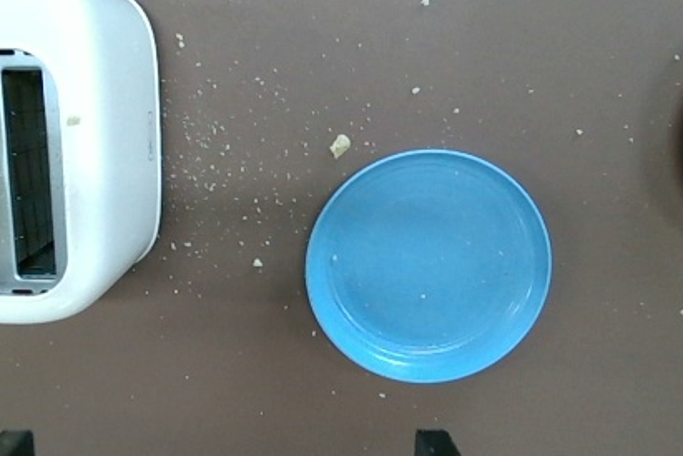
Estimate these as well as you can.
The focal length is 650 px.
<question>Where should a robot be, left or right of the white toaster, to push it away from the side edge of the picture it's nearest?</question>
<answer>Left</answer>
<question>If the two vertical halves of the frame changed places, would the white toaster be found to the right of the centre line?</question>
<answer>Yes</answer>
